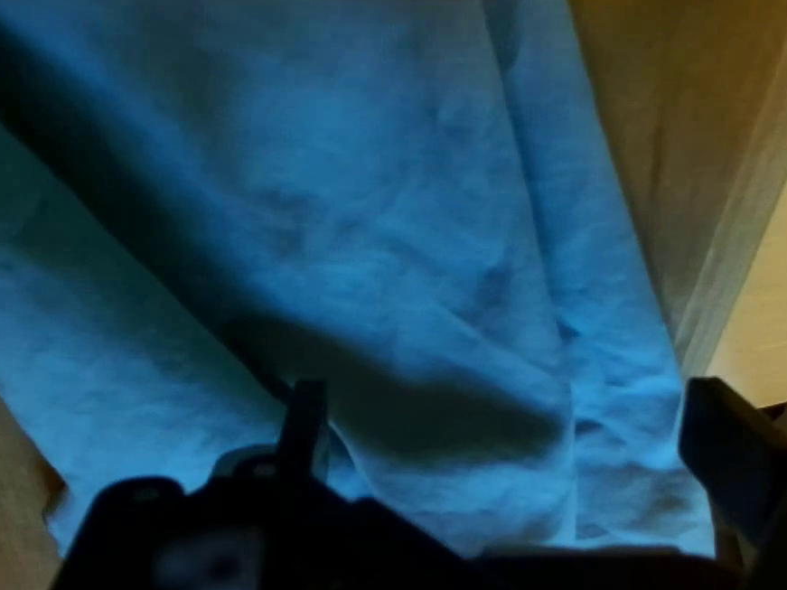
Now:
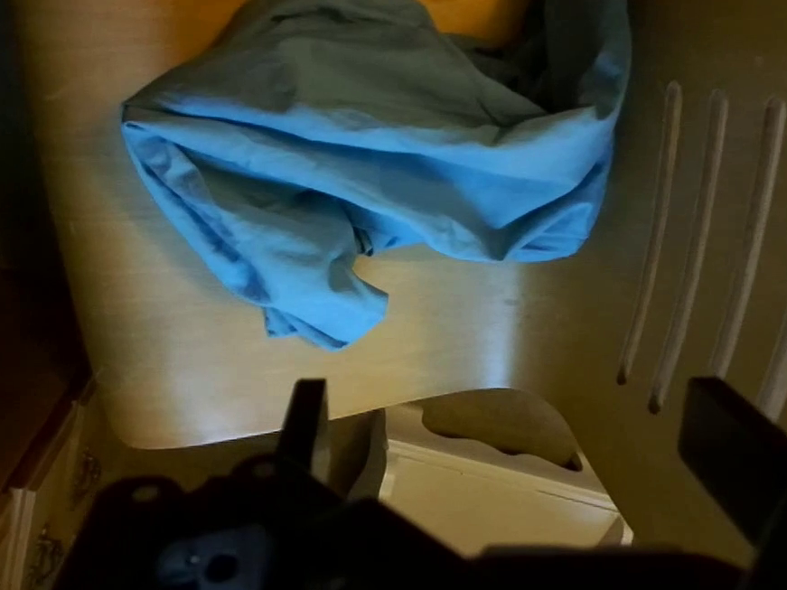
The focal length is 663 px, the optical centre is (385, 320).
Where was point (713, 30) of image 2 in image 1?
out of view
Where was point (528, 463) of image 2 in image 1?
out of view
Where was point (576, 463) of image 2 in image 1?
out of view
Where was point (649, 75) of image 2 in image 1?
out of view
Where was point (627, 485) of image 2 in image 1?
out of view
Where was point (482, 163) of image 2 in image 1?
out of view
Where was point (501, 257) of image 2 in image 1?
out of view
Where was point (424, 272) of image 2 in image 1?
out of view
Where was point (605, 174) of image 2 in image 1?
out of view
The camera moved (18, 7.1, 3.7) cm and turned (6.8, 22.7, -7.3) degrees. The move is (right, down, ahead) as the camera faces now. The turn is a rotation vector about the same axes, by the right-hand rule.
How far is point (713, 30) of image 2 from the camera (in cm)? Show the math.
Same point in image 1: out of view, so can't triangulate
Depth ≈ 36.0 cm
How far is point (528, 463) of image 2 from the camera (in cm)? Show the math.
Same point in image 1: out of view, so can't triangulate
Depth ≈ 110.1 cm
